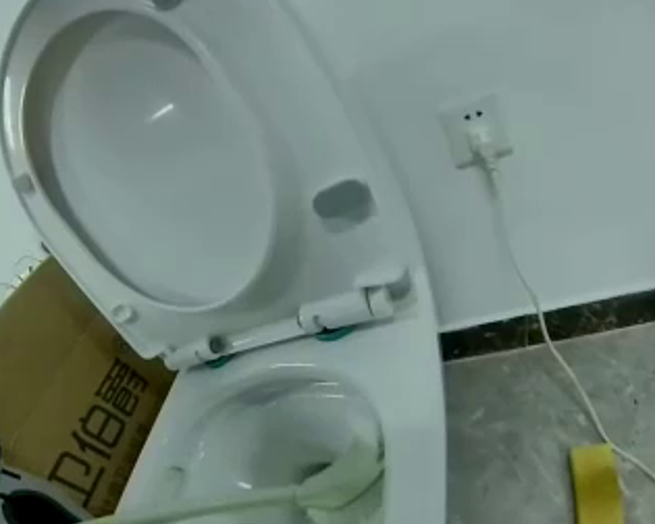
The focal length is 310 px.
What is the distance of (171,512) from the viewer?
5.68 inches

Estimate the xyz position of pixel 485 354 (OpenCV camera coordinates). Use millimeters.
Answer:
(353, 180, 665)

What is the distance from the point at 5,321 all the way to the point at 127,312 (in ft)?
0.609

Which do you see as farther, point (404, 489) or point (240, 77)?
point (240, 77)

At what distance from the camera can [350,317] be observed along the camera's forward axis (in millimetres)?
290

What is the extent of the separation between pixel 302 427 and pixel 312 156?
0.315 meters

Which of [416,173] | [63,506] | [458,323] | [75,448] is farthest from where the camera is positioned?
[458,323]

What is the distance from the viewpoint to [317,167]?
23.6 centimetres

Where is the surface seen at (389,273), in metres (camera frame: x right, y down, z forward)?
(0.050, 0.008, 0.261)

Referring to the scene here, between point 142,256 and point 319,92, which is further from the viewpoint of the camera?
point 142,256

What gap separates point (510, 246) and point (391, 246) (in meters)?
0.379

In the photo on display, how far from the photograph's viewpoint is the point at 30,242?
593mm

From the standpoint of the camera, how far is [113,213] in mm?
292

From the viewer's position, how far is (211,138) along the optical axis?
0.246 metres

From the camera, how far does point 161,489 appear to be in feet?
0.885

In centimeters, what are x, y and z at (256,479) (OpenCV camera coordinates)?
(-8.6, 29.6, 35.2)

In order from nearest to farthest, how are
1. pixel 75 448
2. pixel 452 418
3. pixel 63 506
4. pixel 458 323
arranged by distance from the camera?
1. pixel 63 506
2. pixel 75 448
3. pixel 452 418
4. pixel 458 323

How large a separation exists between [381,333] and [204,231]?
192mm

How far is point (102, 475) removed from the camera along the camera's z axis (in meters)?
0.301

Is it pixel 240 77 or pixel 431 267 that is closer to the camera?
pixel 240 77

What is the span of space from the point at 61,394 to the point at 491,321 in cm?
77.2

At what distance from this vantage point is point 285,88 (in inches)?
8.43

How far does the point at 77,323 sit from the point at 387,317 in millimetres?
444
